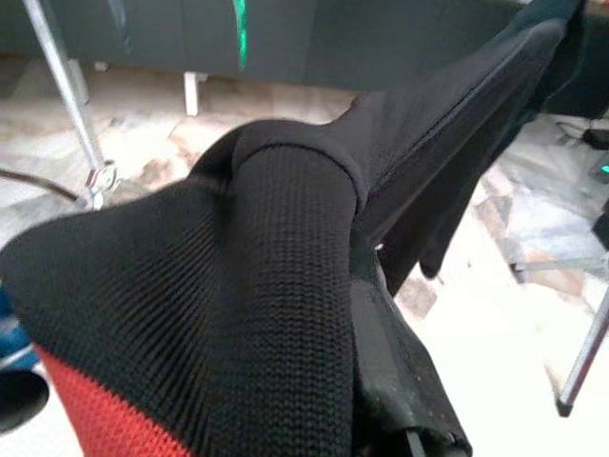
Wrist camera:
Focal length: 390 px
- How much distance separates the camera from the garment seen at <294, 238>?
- 6.2cm
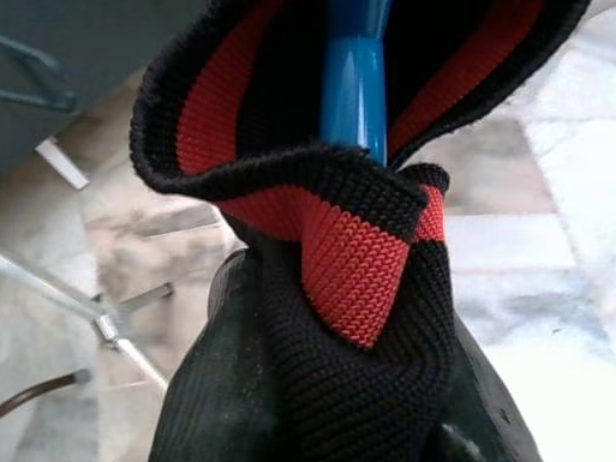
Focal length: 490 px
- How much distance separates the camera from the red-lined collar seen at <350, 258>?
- 5.6cm
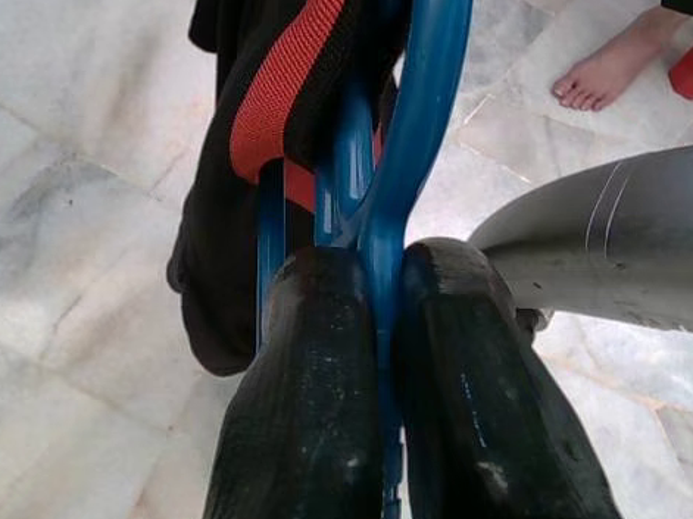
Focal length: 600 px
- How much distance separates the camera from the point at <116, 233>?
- 83.7cm
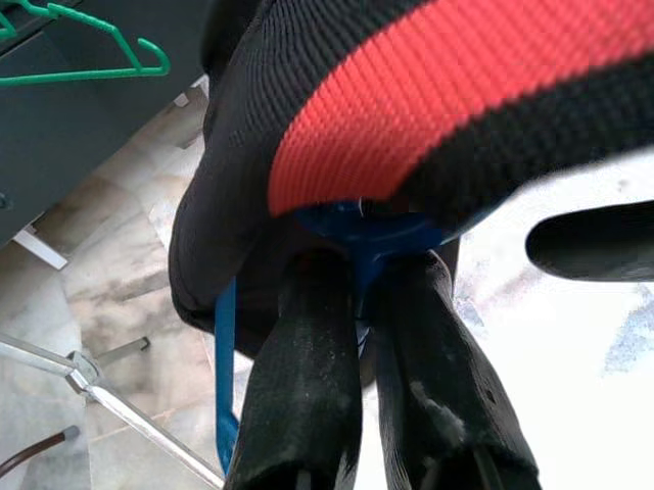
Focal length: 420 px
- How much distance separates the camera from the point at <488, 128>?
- 5.6cm
